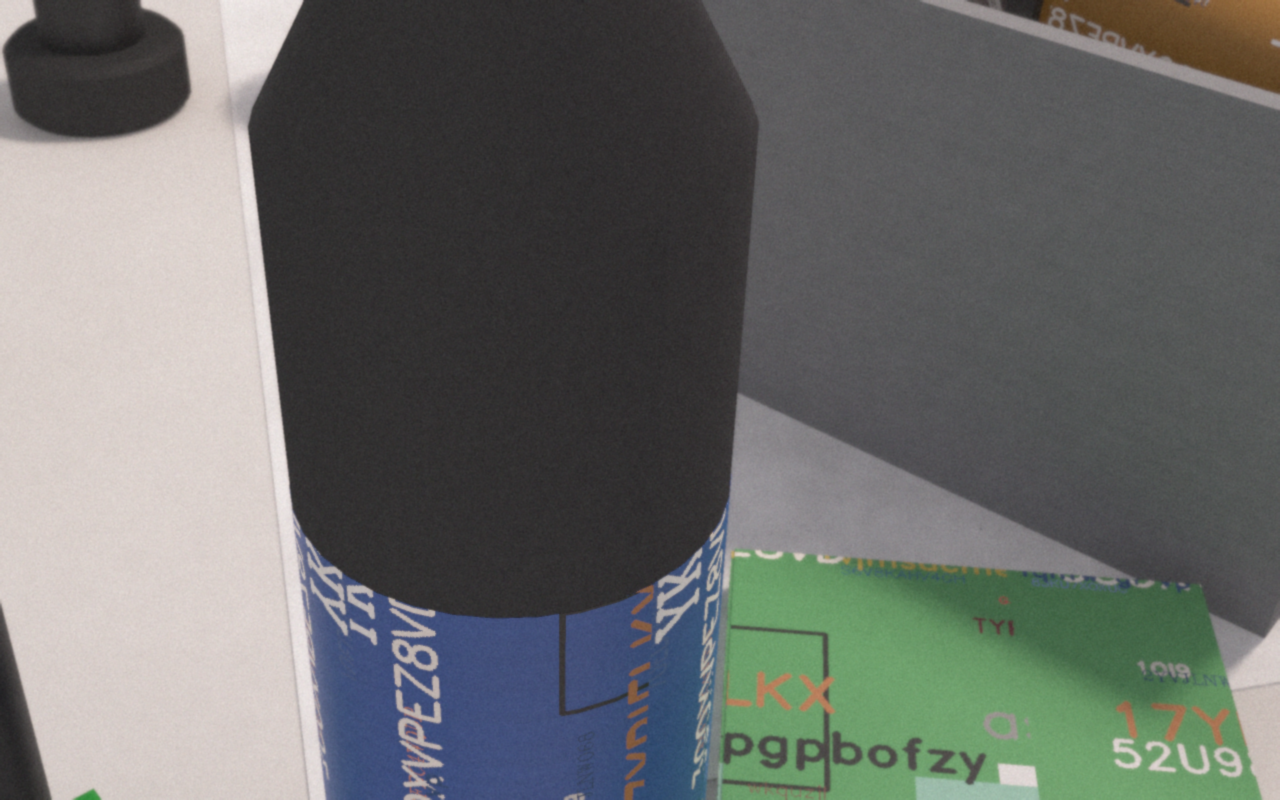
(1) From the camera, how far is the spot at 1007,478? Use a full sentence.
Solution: The camera is separated from the spot at 1007,478 by 56.2 cm.
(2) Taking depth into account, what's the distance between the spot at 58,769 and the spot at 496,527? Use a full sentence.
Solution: The spot at 58,769 and the spot at 496,527 sit about 24.4 cm from each other.
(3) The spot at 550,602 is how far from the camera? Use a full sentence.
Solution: From the lens, the spot at 550,602 is about 29.7 cm away.
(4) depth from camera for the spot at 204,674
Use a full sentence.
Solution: Looking through the camera, the spot at 204,674 is about 50.0 cm away.
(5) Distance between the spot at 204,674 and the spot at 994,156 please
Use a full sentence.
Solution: In the real scene, the spot at 204,674 and the spot at 994,156 are separated by 28.7 cm, point to point.
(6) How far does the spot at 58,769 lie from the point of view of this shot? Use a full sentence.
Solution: The image puts the spot at 58,769 at a depth of 46.8 cm.
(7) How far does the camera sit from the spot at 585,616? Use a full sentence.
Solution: Measured from the camera, the spot at 585,616 is 30.2 cm away.
